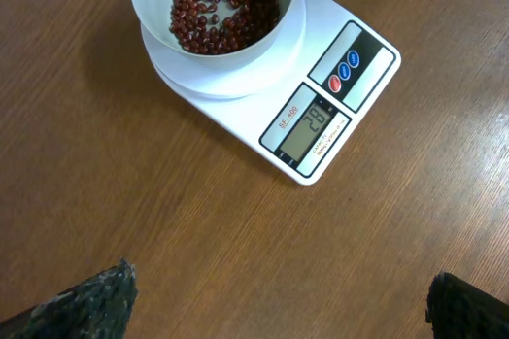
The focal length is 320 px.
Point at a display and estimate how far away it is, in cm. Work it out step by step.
Position in the image: (316, 119)
Endpoints: (288, 154), (323, 110)
Apparent size = √((323 - 288)² + (154 - 110)²) = 56 px
Physical size ≈ 5.1 cm
Distance from the camera = focal length · physical size / apparent size = 320 · 5.1 / 56 = 29.1 cm
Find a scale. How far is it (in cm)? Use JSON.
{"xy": [291, 101], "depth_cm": 28.0}
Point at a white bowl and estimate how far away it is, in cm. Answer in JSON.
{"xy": [249, 54], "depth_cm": 23.9}
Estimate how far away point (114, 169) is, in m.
0.297
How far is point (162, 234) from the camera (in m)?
0.289
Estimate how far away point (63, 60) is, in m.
0.309
